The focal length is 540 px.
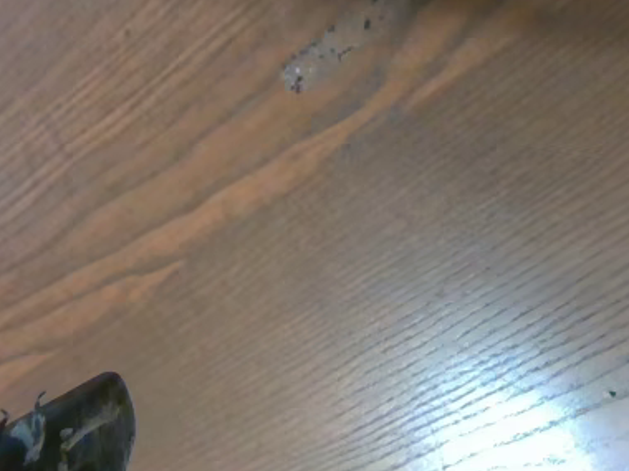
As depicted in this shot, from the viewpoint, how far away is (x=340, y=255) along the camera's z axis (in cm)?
26.5

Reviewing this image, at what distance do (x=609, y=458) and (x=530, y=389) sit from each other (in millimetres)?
48

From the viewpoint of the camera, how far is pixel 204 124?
28.1 centimetres

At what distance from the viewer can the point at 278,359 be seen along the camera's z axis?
285 mm

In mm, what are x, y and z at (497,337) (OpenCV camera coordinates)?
(86, 48, 245)

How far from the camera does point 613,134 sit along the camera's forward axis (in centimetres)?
21.5

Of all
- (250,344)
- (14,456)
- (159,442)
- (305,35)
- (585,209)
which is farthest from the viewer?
(159,442)

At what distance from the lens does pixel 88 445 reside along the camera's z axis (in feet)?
0.292

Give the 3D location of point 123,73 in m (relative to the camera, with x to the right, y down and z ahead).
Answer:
(-0.098, -0.085, 0.292)

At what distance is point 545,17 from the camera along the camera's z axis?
218mm

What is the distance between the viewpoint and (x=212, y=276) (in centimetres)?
29.1

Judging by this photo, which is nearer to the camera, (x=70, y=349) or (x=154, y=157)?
(x=154, y=157)

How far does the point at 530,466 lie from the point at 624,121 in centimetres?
16.7

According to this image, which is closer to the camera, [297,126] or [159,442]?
[297,126]

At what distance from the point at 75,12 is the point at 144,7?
0.042 m

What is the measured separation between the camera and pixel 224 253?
28.7cm

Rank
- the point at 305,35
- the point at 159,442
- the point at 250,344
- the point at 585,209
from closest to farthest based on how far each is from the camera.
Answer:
the point at 585,209
the point at 305,35
the point at 250,344
the point at 159,442

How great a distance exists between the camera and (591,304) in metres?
0.228

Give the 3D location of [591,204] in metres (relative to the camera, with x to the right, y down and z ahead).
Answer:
(0.122, -0.014, 0.222)

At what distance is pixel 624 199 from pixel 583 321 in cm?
5.8

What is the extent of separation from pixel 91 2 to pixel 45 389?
221mm

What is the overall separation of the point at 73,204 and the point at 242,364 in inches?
5.08

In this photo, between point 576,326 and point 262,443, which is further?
point 262,443
